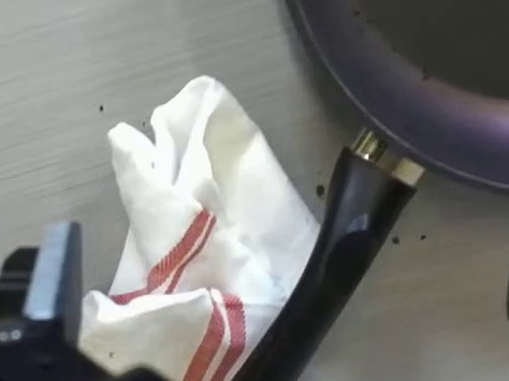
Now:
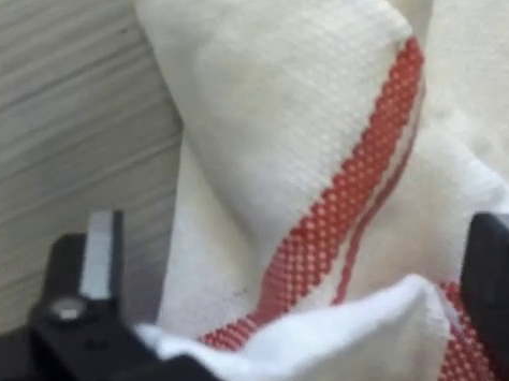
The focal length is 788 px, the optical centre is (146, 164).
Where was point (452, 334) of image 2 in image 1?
[214, 309]
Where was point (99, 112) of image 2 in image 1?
[101, 197]
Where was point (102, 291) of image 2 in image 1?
on the gripper
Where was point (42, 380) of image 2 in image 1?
on the gripper
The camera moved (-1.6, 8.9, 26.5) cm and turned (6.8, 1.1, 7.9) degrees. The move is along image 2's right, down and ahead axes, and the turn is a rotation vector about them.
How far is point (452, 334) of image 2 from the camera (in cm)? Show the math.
In image 1: (214, 309)
Lens distortion: small
Without the rotation = (214, 309) rotated by (-6.8, -1.1, -7.9) degrees = (227, 398)
Disparity in x = 227 - 452 = -225 px
Pixels from centre = 227 - 146 = 81 px
Depth = (focal length * move right - pixels from centre * move ahead) / disparity = (788 * (-1.6) - 81 * 26.5) / (-225) = (-1260.8 - 2146.5) / (-225) = -3407.3 / (-225) = 15.1 cm
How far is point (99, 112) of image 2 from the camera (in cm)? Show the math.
In image 1: (101, 197)
Lens distortion: small
Without the rotation = (101, 197) rotated by (-6.8, -1.1, -7.9) degrees = (97, 298)
Disparity in y = 298 - 112 = 186 px
Pixels from centre = 298 - 164 = 134 px
Depth = (focal length * move down - pixels from centre * move ahead) / disparity = (788 * 8.9 - 134 * 26.5) / 186 = (7013.2 - 3551) / 186 = 3462.2 / 186 = 18.6 cm
